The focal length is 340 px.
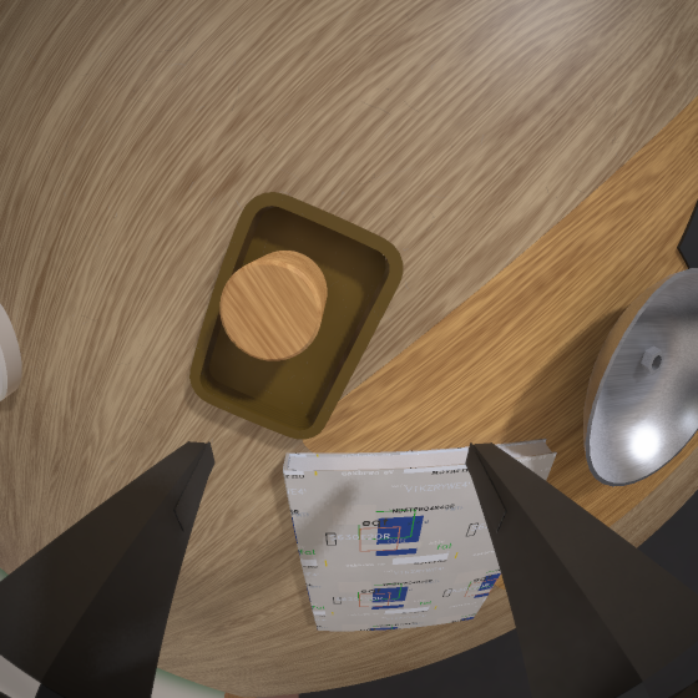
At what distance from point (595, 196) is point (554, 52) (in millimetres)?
85

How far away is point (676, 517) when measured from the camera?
35.1 cm

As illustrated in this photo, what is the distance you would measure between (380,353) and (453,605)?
0.273m

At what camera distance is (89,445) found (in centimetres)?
20.1

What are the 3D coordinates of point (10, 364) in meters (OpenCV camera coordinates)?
(-0.249, 0.011, 0.163)

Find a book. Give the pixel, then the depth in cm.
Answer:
(395, 535), 20.5 cm

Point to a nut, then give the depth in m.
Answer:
[648, 359], 0.165 m

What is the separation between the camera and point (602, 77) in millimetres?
111

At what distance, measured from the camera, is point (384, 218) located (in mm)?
149

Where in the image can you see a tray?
(349, 299)

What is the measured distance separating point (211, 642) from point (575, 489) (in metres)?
0.527

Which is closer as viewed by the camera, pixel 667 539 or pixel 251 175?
pixel 251 175

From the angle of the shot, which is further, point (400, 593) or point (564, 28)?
point (400, 593)

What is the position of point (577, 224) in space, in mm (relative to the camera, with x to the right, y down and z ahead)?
(123, -67, 146)

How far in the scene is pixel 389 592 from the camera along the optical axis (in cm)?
23.8

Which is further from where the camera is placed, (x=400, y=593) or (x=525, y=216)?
(x=400, y=593)

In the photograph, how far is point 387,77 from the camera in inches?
4.82

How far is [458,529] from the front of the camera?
0.205m

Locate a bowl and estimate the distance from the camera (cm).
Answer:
[637, 399], 18.4 cm

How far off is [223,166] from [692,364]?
1.078ft

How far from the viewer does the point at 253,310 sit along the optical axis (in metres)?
0.122

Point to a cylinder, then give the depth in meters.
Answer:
[274,305], 0.121 meters
